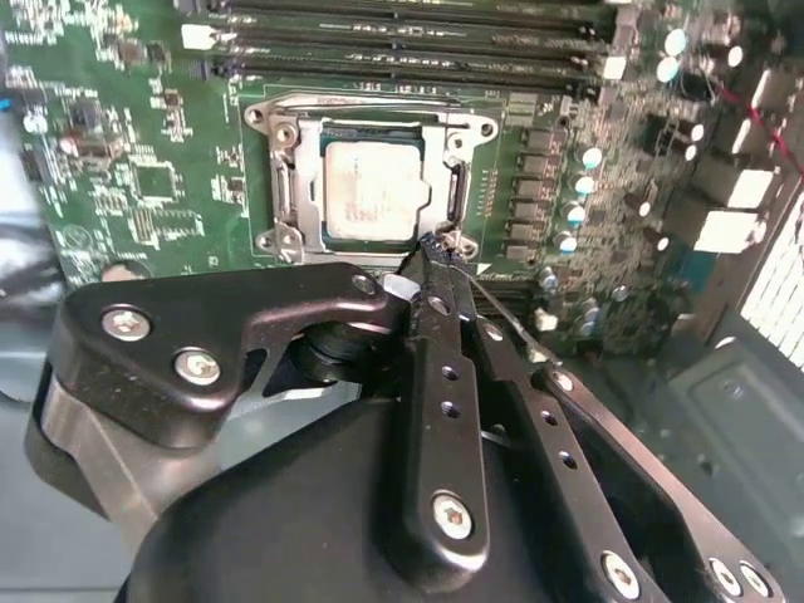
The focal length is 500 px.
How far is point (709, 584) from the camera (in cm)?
7.4
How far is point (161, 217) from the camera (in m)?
0.221
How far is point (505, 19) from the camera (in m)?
0.183
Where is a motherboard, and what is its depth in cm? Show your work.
Position in the image: (216, 135)
Endpoints: (29, 177), (774, 177)
Size in the image = 774 − 29 = 745 px
True size ≈ 29.8 cm
Depth = focal length × true size ÷ size in the image = 500 × 29.8 ÷ 745 = 20.0 cm
